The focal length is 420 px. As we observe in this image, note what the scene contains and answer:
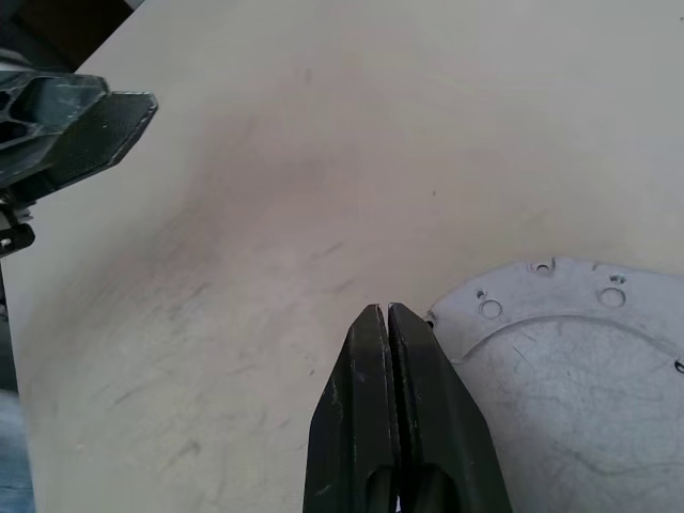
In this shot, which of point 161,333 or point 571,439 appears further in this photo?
point 161,333

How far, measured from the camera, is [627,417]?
0.251ft

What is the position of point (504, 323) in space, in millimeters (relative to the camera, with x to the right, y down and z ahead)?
(39, 15, 96)

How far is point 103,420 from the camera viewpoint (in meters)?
0.178

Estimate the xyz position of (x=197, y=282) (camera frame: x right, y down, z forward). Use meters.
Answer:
(-0.064, 0.012, 0.193)

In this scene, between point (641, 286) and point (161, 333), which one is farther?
point (161, 333)

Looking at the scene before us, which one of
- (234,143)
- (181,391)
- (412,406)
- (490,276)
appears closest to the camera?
(412,406)

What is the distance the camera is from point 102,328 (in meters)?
0.210

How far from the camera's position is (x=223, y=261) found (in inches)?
7.53

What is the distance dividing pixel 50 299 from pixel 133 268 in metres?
0.069

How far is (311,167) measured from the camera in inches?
7.63

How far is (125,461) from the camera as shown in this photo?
16.2 cm

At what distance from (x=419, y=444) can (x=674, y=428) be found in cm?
4.8

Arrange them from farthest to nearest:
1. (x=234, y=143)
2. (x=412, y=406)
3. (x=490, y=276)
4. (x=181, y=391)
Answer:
(x=234, y=143), (x=181, y=391), (x=490, y=276), (x=412, y=406)

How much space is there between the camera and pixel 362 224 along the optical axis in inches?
6.43

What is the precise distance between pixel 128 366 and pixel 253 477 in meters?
0.088

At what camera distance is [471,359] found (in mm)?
95

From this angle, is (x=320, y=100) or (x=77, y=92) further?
(x=320, y=100)

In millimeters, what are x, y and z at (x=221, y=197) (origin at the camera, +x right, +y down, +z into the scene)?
(-59, -31, 215)

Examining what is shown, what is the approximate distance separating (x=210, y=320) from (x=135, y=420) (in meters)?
0.049

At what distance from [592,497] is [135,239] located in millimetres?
232

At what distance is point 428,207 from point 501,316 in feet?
0.210

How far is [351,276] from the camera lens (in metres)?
0.154
